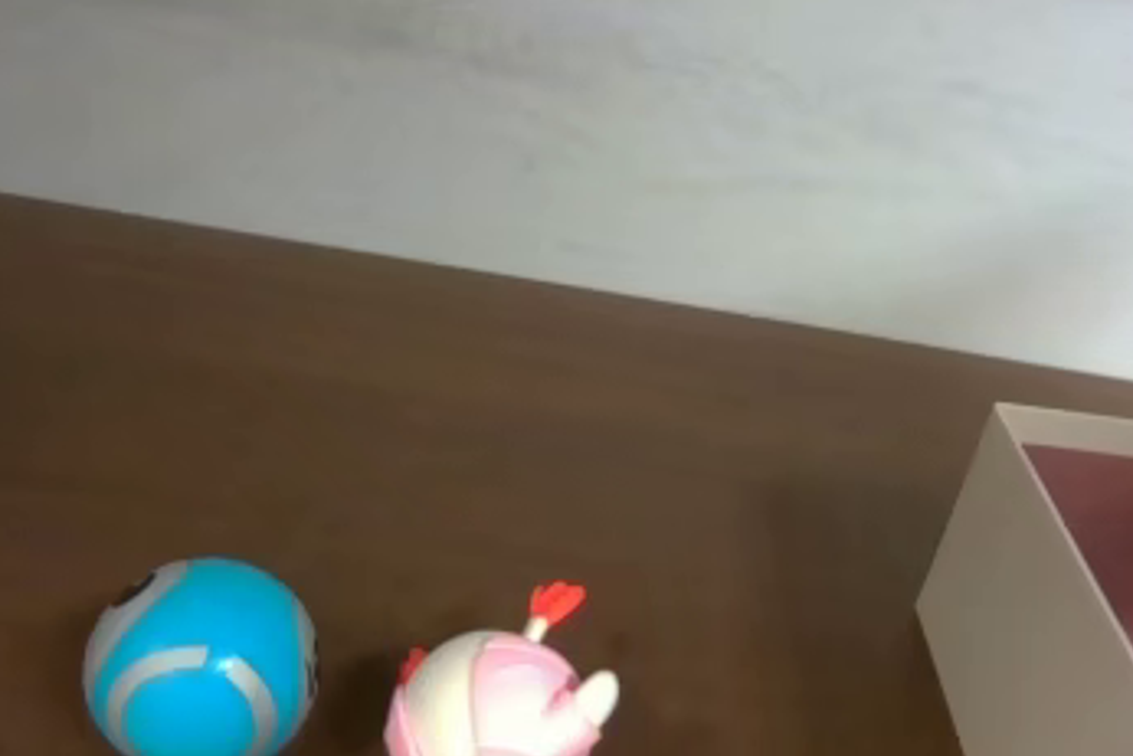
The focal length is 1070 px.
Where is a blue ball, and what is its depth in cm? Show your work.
Pixel: (204, 646)
Opposite edges: (83, 669), (312, 669)
Size in pixels = 312 - 83 = 229 px
Physical size ~ 5.6 cm
Distance = focal length * physical size / size in pixels = 1070 * 5.6 / 229 = 26.2 cm
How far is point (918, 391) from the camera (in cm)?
57.8
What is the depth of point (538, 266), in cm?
62.2
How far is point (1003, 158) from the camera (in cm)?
57.7
